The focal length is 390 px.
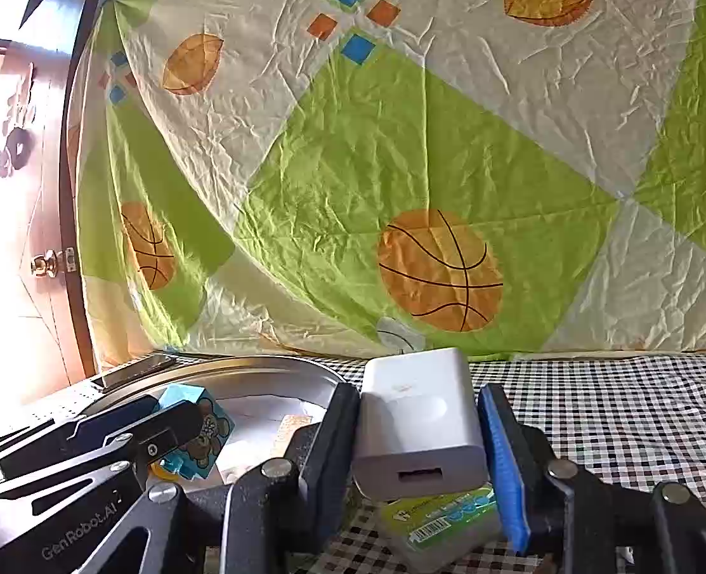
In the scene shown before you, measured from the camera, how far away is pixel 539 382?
0.410 metres

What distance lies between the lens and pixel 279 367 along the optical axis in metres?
0.412

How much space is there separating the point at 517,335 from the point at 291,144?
0.397 meters

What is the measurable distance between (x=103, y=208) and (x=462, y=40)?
728 mm

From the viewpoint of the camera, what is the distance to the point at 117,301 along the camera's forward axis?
728 millimetres

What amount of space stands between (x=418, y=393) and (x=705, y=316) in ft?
1.627

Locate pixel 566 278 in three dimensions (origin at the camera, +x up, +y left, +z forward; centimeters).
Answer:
(1.2, -25.7, 42.2)

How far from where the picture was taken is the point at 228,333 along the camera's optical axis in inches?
24.88

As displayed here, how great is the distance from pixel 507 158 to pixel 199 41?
1.801ft

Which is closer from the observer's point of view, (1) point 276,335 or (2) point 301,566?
(2) point 301,566

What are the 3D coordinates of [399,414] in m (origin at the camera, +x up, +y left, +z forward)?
(-0.037, -0.013, 0.108)

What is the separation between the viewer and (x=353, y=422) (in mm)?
108

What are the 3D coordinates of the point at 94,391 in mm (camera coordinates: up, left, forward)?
(-161, 427, 516)

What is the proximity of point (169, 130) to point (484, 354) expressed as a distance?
2.039 feet

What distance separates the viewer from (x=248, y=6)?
19.84 inches

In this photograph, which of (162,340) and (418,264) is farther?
(162,340)

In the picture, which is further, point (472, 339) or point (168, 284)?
point (168, 284)

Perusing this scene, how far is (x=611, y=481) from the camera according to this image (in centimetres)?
21.7

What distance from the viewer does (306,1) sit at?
47.2 centimetres

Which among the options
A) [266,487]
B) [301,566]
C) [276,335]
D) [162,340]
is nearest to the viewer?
[266,487]

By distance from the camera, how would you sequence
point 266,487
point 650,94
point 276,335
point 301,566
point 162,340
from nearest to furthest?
point 266,487
point 301,566
point 650,94
point 276,335
point 162,340

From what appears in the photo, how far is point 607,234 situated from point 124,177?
80.1 centimetres

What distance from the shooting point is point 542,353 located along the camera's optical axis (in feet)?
1.509
